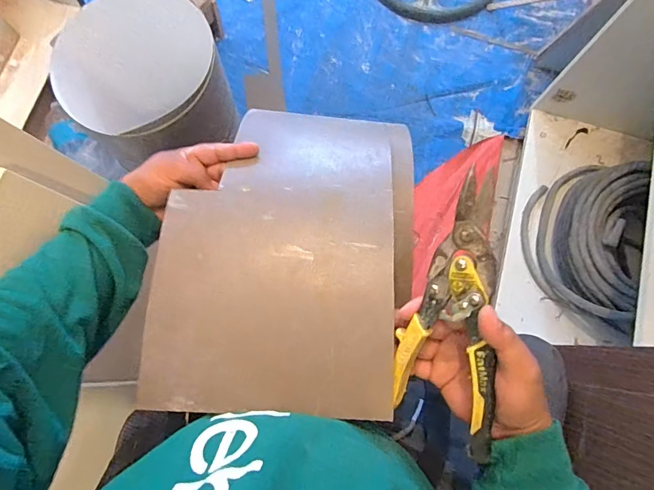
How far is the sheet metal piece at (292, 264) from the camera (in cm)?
44.0
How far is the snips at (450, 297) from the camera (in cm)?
35.9
